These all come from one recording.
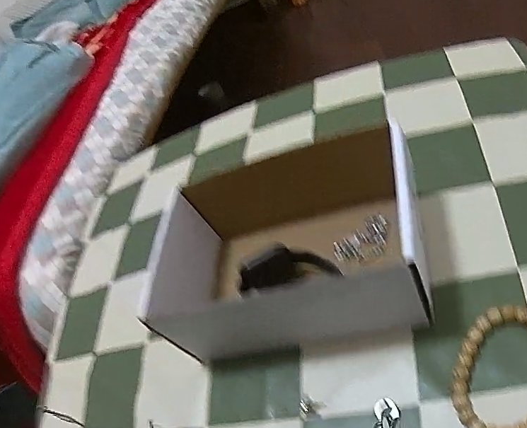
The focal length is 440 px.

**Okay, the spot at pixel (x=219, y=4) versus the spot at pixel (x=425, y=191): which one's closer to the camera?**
spot at pixel (x=425, y=191)

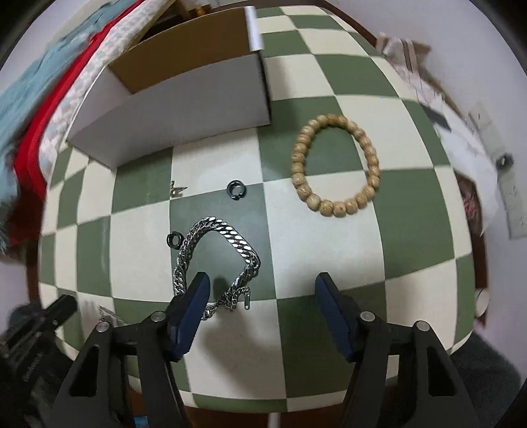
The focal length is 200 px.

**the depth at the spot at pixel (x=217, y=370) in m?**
0.119

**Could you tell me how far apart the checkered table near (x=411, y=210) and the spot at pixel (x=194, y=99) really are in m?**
0.173

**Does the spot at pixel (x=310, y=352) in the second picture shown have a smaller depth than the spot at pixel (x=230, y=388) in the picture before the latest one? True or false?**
true

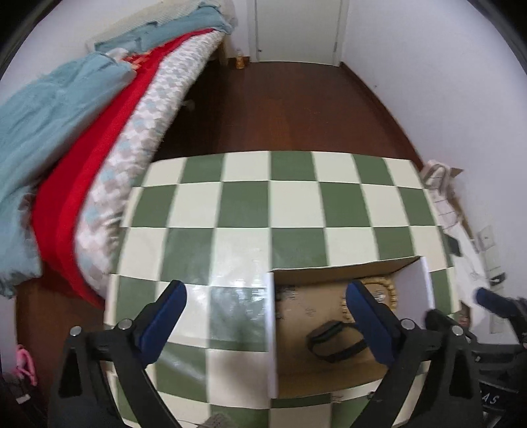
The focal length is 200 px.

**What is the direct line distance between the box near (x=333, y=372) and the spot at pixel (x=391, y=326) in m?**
0.180

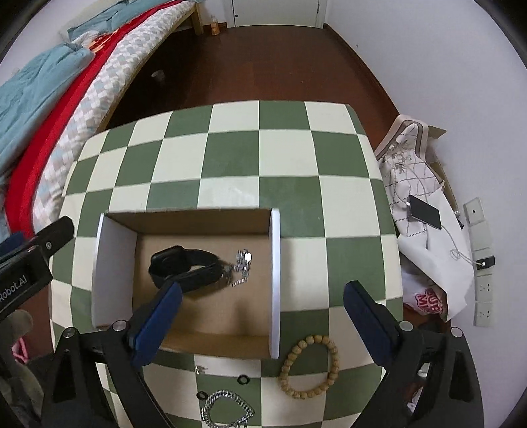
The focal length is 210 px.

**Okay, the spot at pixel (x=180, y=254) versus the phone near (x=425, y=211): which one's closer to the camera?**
spot at pixel (x=180, y=254)

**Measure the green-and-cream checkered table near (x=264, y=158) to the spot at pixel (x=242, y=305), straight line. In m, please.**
0.181

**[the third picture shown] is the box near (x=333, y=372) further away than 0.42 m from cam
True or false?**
false

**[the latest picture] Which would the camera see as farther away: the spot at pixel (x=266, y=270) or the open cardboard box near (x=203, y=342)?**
spot at pixel (x=266, y=270)

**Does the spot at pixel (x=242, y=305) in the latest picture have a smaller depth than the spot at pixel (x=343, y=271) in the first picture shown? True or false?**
true

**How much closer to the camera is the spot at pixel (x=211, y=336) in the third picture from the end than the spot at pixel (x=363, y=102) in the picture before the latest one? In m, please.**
1.085

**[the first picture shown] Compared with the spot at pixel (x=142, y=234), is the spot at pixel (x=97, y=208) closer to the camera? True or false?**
false

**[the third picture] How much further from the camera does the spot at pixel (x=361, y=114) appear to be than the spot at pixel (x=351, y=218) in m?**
0.855

